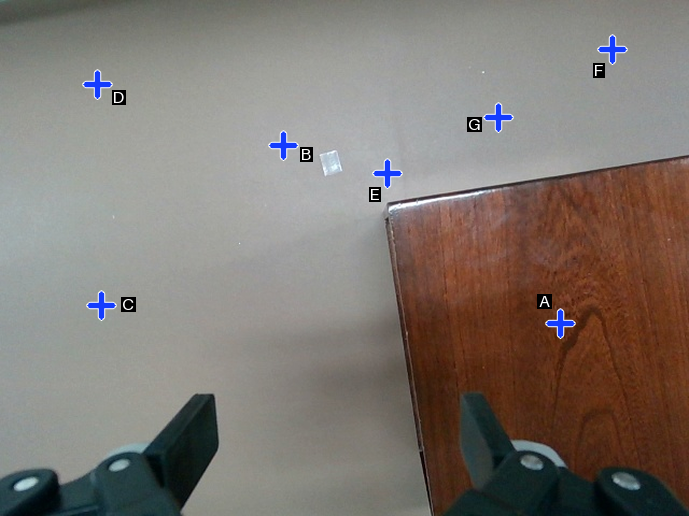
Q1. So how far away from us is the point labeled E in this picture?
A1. approx. 522 mm

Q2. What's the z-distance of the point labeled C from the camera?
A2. approx. 561 mm

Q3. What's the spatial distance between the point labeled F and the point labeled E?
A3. approx. 302 mm

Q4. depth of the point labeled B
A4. approx. 526 mm

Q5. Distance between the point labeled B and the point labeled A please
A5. approx. 373 mm

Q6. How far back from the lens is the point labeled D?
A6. approx. 533 mm

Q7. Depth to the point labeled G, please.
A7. approx. 507 mm

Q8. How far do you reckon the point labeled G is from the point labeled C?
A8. approx. 572 mm

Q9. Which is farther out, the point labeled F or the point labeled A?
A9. the point labeled F

